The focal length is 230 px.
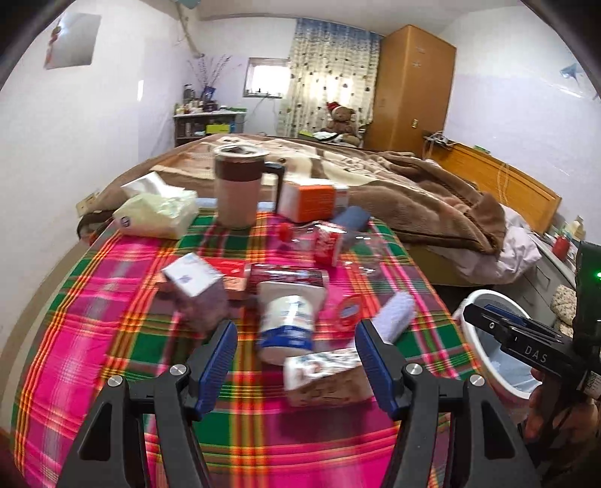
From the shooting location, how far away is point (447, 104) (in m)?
1.46

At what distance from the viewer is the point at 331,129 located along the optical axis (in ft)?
7.38

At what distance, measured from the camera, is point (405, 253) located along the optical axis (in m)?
0.39

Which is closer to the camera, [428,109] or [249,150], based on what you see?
[249,150]

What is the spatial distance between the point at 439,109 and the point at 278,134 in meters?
1.76

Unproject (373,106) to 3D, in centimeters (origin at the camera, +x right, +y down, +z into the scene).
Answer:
(84.2, -175.8, 205.7)

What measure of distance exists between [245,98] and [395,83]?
5.298 ft

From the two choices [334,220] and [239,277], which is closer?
[239,277]

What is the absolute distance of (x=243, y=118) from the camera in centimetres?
217.6

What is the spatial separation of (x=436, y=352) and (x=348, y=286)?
14.5 cm

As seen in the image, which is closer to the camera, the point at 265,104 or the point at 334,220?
the point at 334,220

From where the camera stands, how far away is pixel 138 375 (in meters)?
0.16

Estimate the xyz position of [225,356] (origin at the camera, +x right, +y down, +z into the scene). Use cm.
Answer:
(-3.4, 4.3, 9.8)

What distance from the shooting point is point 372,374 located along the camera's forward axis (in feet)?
0.28

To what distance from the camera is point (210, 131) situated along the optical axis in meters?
1.96

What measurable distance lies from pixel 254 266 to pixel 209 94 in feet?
8.94

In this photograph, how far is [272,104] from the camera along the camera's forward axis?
2.15 meters

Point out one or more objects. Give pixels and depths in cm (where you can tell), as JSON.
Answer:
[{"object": "clear bottle", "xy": [323, 240]}, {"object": "small box", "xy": [325, 375], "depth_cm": 14.1}, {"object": "lilac roll", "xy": [394, 315], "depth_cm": 22.9}, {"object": "orange box", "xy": [311, 196], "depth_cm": 39.1}, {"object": "red lid", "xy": [349, 310], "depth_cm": 23.3}, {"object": "small purple carton", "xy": [195, 288], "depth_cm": 17.1}]
